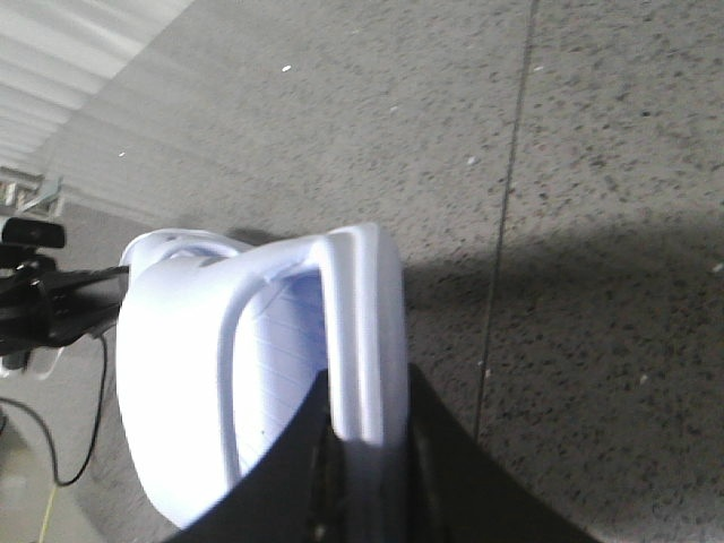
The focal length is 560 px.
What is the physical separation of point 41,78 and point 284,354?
1057 millimetres

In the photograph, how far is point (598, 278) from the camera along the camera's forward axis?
0.22 metres

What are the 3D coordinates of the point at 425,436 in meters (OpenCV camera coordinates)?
(0.010, 0.027, 0.084)

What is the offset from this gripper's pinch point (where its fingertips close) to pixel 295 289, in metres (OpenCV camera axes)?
(-0.026, -0.021, 0.084)

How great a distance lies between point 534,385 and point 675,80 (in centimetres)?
13.1

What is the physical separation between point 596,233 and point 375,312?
0.15 m

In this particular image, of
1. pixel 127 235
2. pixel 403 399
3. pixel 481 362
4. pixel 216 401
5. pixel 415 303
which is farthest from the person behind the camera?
pixel 127 235

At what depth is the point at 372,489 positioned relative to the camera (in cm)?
8.8

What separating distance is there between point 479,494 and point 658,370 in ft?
0.50

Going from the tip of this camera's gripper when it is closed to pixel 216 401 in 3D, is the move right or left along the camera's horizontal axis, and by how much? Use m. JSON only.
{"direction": "left", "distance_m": 0.052}

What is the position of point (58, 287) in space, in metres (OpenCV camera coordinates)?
(-0.226, 0.022, 0.423)

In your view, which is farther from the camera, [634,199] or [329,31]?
[329,31]

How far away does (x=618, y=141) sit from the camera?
228mm

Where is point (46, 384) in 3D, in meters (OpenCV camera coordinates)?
(-0.442, 0.178, 0.798)

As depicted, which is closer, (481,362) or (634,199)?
(634,199)

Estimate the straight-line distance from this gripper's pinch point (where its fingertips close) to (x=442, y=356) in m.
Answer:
0.15

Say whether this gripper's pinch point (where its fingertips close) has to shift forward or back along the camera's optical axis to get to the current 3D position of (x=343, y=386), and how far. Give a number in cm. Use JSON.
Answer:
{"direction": "back", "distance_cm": 2.6}

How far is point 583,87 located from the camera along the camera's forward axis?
0.25m

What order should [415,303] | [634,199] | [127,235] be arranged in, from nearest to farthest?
[634,199], [415,303], [127,235]

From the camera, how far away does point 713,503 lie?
17.2 centimetres

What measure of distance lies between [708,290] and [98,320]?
1.371 feet

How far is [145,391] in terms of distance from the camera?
233 mm

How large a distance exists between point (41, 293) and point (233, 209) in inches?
6.27

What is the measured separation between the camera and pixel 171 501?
0.23 meters

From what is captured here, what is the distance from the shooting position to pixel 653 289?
0.20 meters

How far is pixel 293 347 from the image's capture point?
221 millimetres

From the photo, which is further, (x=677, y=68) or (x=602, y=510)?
(x=677, y=68)
